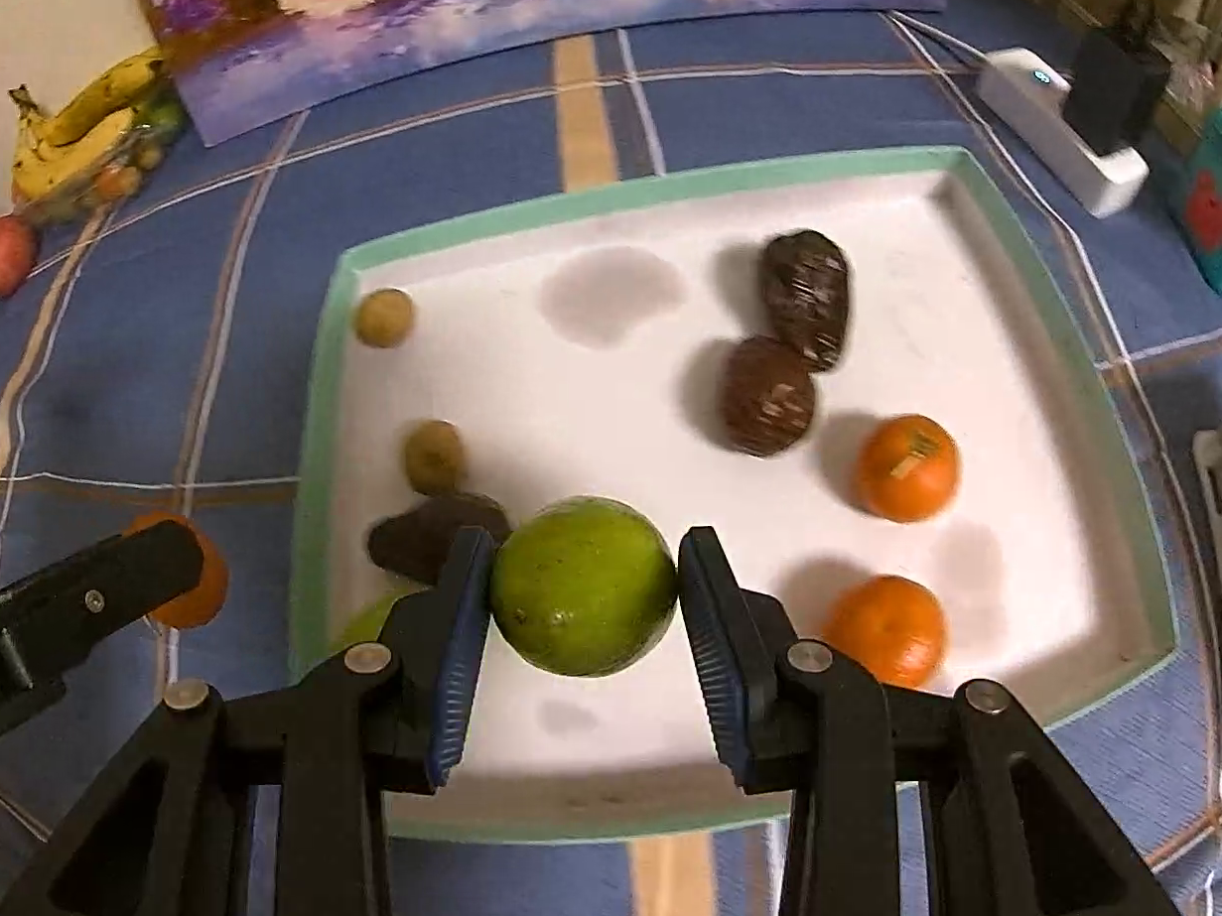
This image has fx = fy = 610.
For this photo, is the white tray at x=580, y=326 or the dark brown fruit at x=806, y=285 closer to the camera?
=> The dark brown fruit
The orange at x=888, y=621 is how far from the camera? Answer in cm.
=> Roughly 14.2cm
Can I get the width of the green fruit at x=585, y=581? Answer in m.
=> Roughly 0.035m
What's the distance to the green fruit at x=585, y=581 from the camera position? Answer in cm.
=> Roughly 10.3cm
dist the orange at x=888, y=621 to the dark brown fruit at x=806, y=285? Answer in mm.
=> Roughly 118mm
